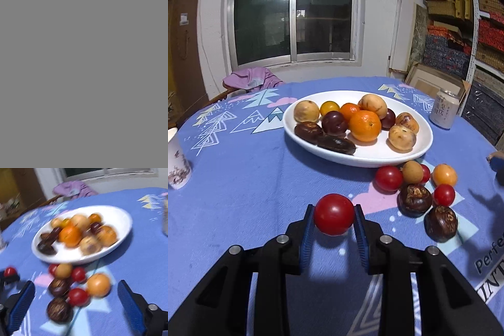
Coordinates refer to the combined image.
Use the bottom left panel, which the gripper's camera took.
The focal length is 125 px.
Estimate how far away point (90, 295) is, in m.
0.192
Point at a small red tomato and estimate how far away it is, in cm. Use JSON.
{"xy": [78, 296], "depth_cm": 17.1}
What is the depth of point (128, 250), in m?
0.245
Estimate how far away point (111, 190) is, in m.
1.246
